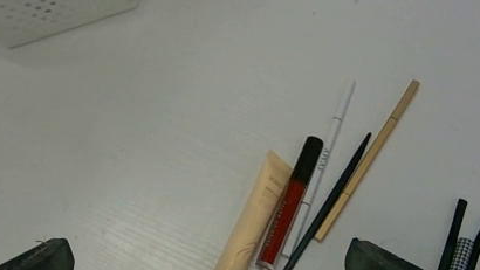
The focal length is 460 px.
<question>Down or up in the picture: which way must the tan pencil @ x=368, y=158 go to end up at the black pencil @ x=315, y=228?
a. down
b. up</question>
<answer>a</answer>
<question>Taking the tan pencil @ x=368, y=158 as the reference point, is the red lip gloss @ x=292, y=205 to the right or to the left in the picture?
a. left
b. right</question>
<answer>a</answer>
<question>Vertical direction only, in the image: which way is the white pencil @ x=331, y=140 from the red lip gloss @ x=292, y=205, up or down?
a. down
b. up</question>
<answer>b</answer>
<question>Horizontally in the image, which side of the black pencil @ x=315, y=228 is the gripper on?
a. right
b. left</question>
<answer>b</answer>
<question>Seen in this image, does the gripper lie left or right of the white pencil @ x=331, y=140?
a. left
b. right</question>
<answer>a</answer>
